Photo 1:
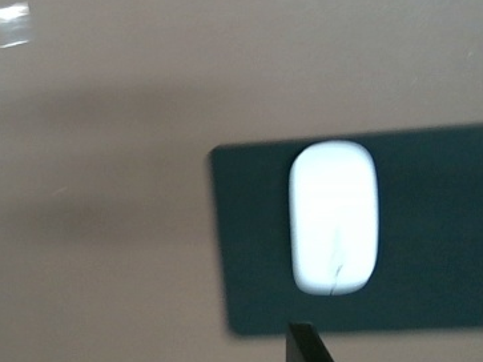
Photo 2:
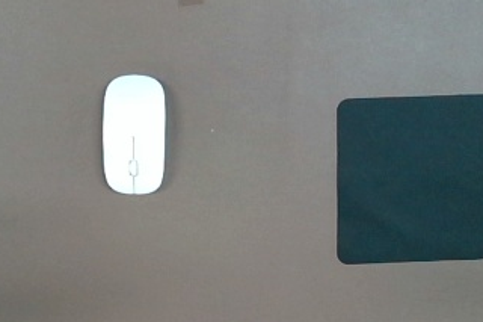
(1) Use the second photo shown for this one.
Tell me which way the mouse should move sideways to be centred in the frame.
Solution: right
